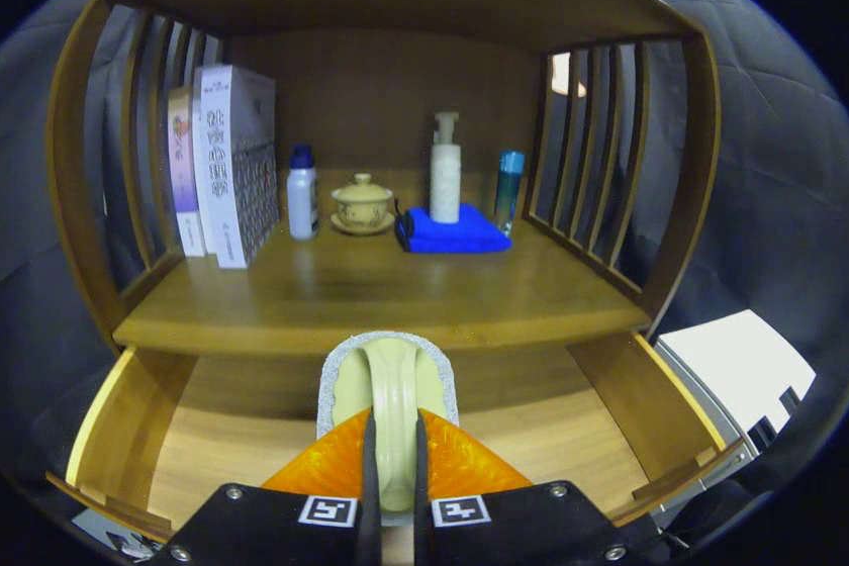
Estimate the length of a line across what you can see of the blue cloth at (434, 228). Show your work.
True span ≈ 13.4 cm
Opposite edges: (395, 228), (496, 228)
Span in the image = 496 - 395 = 101 px
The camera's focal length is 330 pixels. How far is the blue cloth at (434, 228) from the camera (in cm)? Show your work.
Distance = focal length · true span / span in the image = 330 · 13.4 / 101 = 43.8 cm
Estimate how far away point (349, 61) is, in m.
0.393
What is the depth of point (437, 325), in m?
0.268
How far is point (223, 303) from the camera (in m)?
0.278
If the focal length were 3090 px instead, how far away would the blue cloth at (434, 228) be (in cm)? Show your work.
Distance = focal length · true span / span in the image = 3090 · 13.4 / 101 = 410.0 cm
